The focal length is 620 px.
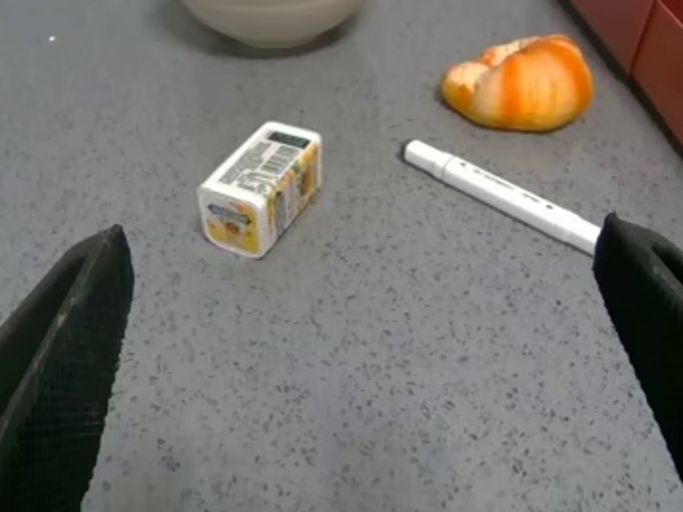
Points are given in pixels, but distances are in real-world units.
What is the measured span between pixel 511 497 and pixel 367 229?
17.5 cm

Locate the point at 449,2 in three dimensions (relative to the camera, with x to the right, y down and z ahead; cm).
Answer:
(10.4, -24.4, 60.6)

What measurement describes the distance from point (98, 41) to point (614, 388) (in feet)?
1.666

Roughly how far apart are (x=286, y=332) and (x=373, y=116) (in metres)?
0.210

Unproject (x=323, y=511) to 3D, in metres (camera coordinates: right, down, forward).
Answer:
(-0.008, 0.106, 0.256)

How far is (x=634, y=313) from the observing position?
10.7cm

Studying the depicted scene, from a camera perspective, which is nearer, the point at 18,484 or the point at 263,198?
the point at 18,484

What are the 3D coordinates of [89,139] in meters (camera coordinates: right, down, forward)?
(-0.185, -0.086, 0.446)

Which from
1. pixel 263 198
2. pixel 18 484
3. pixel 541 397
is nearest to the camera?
pixel 18 484

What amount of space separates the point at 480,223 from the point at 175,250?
0.184 m

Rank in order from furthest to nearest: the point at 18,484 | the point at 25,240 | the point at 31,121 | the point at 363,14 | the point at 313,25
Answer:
the point at 363,14 > the point at 313,25 > the point at 31,121 > the point at 25,240 > the point at 18,484

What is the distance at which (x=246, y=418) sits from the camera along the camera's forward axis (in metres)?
0.286

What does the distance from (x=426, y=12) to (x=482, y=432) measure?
0.436m

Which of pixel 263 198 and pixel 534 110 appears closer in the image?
pixel 263 198

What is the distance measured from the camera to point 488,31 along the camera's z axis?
1.845 feet

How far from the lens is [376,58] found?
529 millimetres

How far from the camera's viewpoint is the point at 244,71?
514 mm

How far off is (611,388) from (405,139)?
0.222 meters

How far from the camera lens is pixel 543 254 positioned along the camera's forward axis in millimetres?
364

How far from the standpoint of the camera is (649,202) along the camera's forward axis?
397mm

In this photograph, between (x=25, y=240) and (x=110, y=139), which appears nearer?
(x=25, y=240)

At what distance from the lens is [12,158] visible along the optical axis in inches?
16.97

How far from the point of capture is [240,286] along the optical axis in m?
0.344
